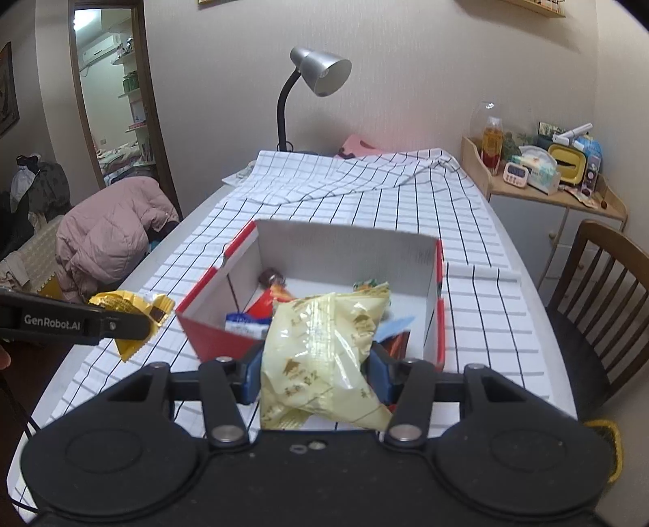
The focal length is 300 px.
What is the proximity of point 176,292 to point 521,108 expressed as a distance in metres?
1.220

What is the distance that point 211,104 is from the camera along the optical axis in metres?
1.026

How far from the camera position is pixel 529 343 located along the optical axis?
354mm

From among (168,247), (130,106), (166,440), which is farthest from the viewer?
(130,106)

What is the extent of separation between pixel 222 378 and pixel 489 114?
1.072 metres

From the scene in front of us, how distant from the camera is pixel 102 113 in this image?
8.560 ft

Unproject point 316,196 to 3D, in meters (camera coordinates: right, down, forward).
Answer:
(-0.006, -0.203, 0.751)

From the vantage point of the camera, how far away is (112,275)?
90.2 centimetres

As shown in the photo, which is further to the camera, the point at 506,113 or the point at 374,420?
the point at 506,113

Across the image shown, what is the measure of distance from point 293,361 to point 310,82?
81.1 centimetres

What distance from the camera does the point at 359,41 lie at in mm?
797

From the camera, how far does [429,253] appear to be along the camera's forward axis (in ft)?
1.320

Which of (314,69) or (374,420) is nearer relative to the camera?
(374,420)

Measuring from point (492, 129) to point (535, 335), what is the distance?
2.209 ft

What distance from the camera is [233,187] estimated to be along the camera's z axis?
2.825 feet

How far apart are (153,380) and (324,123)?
111.8 cm

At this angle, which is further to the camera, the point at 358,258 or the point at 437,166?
the point at 437,166

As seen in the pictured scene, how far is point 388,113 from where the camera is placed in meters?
0.948

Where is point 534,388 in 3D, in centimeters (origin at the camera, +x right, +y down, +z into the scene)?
(28.0, 14.7, 29.9)

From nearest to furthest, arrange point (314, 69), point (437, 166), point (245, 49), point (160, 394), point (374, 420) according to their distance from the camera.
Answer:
1. point (160, 394)
2. point (374, 420)
3. point (314, 69)
4. point (437, 166)
5. point (245, 49)

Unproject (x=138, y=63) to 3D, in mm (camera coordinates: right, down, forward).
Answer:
(-1646, -1940, 1855)

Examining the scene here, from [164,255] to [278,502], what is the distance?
650 mm

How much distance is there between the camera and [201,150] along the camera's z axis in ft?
3.809
